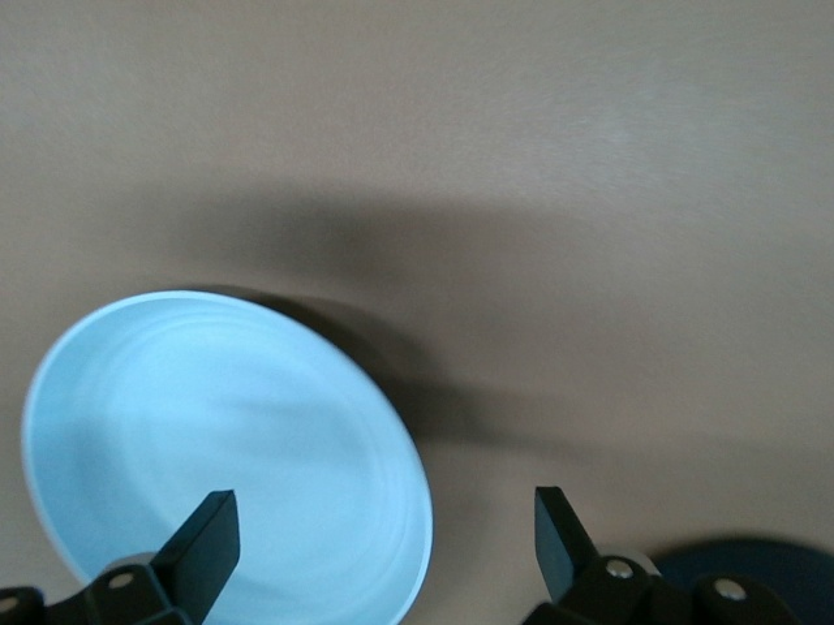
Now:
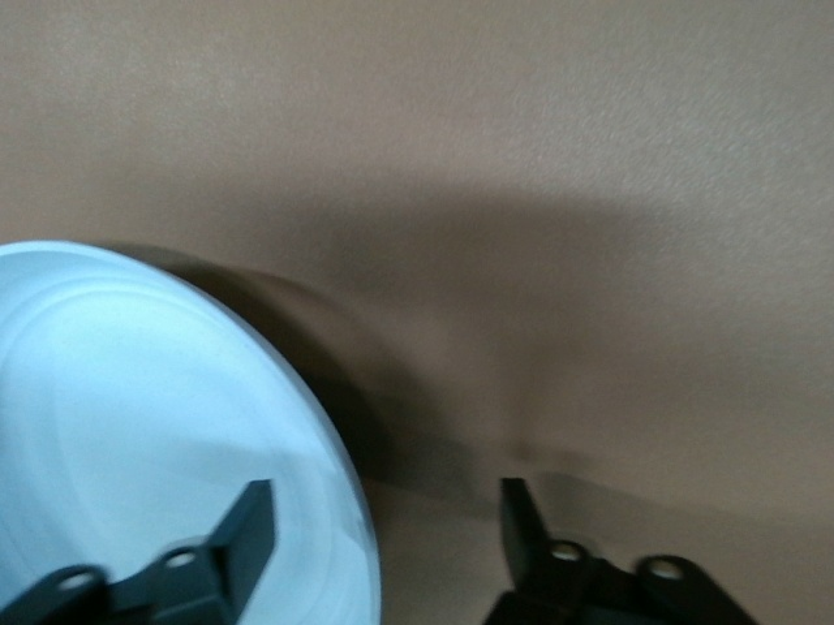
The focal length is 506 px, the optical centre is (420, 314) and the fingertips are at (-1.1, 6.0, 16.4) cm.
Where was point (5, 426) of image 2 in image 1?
[108, 452]
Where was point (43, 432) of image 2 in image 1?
[141, 452]
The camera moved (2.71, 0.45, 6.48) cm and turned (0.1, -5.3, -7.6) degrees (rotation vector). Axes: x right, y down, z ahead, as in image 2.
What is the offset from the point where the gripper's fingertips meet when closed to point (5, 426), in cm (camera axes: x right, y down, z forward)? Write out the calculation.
Match in image 1: (108, 452)
Lens distortion: small
Corrected for the turn = (108, 452) rotated by (-0.1, 5.3, 7.6) degrees = (155, 409)
Parallax in x = 155 - 5 = 150 px
Pixels from centre = 155 - 420 = -265 px
Depth = (focal length * move right - pixels from centre * move ahead) / parallax = (506 * 2.71 - (-265) * 6.48) / 150 = (1371.26 - (-1717.2)) / 150 = 3088.46 / 150 = 20.6 cm
Right of the camera ≈ -17.1 cm
Down from the camera ≈ 4.6 cm
From the fingertips = (right, down, depth) - fingertips = (-17.1, 4.6, 20.6) - (-1.1, 6.0, 16.4) = (-16.0, -1.4, 4.2) cm
Would closing now pinch that exact spot? no
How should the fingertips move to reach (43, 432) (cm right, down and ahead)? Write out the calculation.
Match in image 1: (141, 452)
Lens distortion: small
Corrected for the turn = (141, 452) rotated by (-0.1, 5.3, 7.6) degrees = (184, 413)
Parallax in x = 184 - 43 = 141 px
Pixels from centre = 184 - 420 = -236 px
Depth = (focal length * move right - pixels from centre * move ahead) / parallax = (506 * 2.71 - (-236) * 6.48) / 141 = (1371.26 - (-1529.28)) / 141 = 2900.54 / 141 = 20.6 cm
Right of the camera ≈ -15.5 cm
Down from the camera ≈ 4.9 cm
From the fingertips = (right, down, depth) - fingertips = (-15.5, 4.9, 20.6) - (-1.1, 6.0, 16.4) = (-14.4, -1.1, 4.2) cm
Would closing now pinch that exact spot? no
